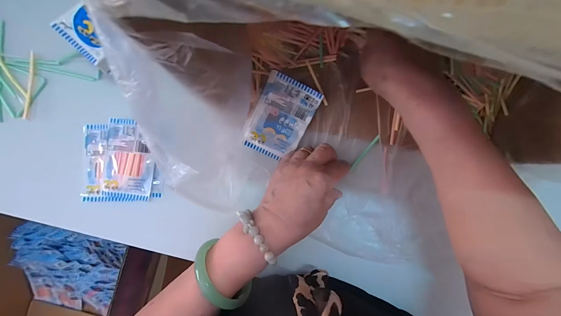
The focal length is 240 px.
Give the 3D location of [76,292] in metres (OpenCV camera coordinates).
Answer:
(-0.432, 0.284, 0.513)

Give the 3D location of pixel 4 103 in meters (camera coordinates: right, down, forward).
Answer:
(-0.377, -0.074, 0.331)

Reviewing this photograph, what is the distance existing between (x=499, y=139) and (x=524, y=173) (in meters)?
0.051

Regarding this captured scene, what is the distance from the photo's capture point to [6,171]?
0.327 metres

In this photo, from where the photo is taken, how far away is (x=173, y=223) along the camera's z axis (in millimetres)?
369

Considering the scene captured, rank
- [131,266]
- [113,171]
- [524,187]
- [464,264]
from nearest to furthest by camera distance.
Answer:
[524,187]
[464,264]
[113,171]
[131,266]

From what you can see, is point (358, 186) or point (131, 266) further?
point (131, 266)

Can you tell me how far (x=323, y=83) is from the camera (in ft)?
1.033

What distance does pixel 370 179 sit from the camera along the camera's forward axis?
0.333 metres

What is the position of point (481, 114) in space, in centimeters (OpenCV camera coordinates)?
(27.1, -5.9, 32.7)

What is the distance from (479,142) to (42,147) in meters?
0.517

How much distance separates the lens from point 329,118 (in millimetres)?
326

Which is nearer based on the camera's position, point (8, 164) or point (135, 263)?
point (8, 164)

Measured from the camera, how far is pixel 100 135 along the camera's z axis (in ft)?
1.069

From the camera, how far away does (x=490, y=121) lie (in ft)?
1.058

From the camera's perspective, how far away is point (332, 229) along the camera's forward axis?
332 mm

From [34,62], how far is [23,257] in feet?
1.387

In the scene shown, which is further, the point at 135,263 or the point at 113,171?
the point at 135,263

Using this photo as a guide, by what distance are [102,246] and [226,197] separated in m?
0.364

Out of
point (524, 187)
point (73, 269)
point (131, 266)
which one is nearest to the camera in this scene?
point (524, 187)

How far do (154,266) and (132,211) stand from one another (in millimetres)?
287

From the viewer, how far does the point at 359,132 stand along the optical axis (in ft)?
1.080

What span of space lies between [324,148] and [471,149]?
0.464 feet
